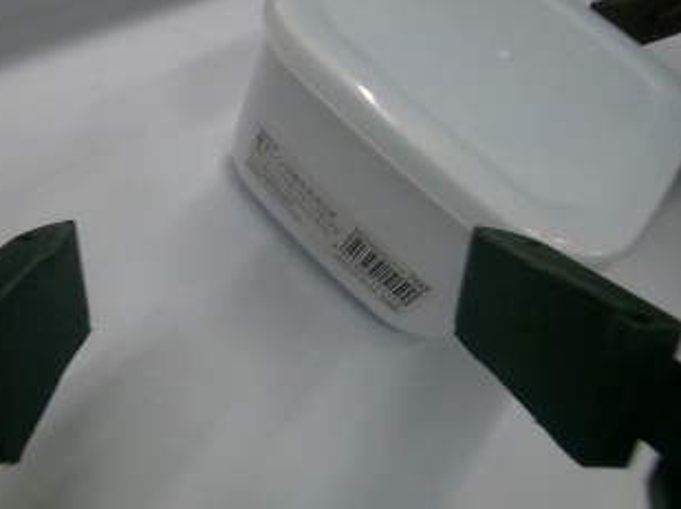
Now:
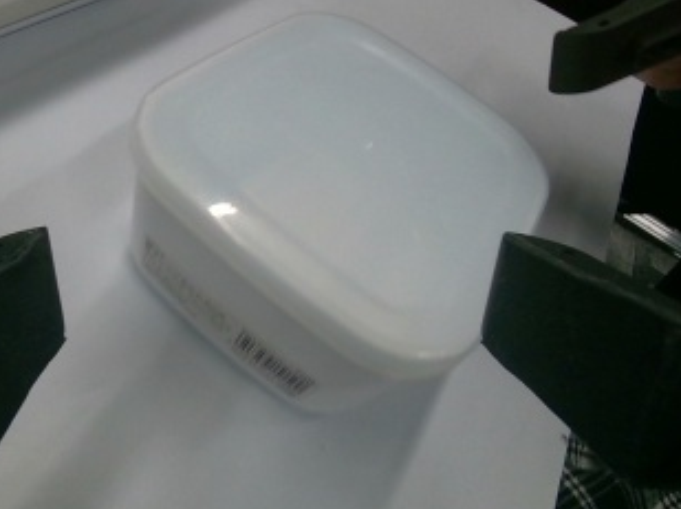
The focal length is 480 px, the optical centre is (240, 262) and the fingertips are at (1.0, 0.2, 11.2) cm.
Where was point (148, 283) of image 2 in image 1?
[247, 188]
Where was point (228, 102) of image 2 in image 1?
out of view
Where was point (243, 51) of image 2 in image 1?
out of view
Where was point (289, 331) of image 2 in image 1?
[415, 223]
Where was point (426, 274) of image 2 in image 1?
[573, 177]
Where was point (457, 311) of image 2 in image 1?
[610, 215]
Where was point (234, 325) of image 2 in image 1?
[346, 224]
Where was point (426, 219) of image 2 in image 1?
[567, 130]
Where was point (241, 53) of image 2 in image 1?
out of view
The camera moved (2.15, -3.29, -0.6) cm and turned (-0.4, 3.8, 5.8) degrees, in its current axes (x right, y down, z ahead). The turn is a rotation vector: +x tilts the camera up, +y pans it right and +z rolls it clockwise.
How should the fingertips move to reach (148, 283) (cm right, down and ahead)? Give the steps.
In image 1: (247, 188)
Lens distortion: small
Without the rotation = (247, 188) rotated by (0.4, -3.8, -5.8) degrees = (207, 186)
Parallax in y = 186 − 283 = -97 px
Pixels from centre = 186 − 262 = -76 px
Depth = (focal length × move down − pixels from centre × move ahead) ÷ parallax = (480 × (-3.29) − (-76) × (-0.6)) ÷ (-97) = (-1579.2 − 45.6) ÷ (-97) = -1624.8 ÷ (-97) = 16.8 cm
Right of the camera = (x − centre x) × depth ÷ focal length = (148 − 240) × 16.8 ÷ 480 = -3.2 cm
Down from the camera = (y − centre y) × depth ÷ focal length = (283 − 262) × 16.8 ÷ 480 = 0.7 cm
From the fingertips = (right, down, depth) − fingertips = (-3.2, 0.7, 16.8) − (1.0, 0.2, 11.2) = (-4.2, 0.5, 5.6) cm
Between the fingers? no
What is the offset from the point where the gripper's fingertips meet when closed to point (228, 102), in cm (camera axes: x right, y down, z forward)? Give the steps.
In image 1: out of view, so can't triangulate
Depth by eye ≈ 14.1 cm
Right of the camera = (x − centre x) × depth ÷ focal length = (228 − 240) × 14.1 ÷ 480 = -0.4 cm
Down from the camera = (y − centre y) × depth ÷ focal length = (102 − 262) × 14.1 ÷ 480 = -4.7 cm
From the fingertips = (right, down, depth) − fingertips = (-0.4, -4.7, 14.1) − (1.0, 0.2, 11.2) = (-1.4, -4.9, 2.9) cm
Between the fingers? no
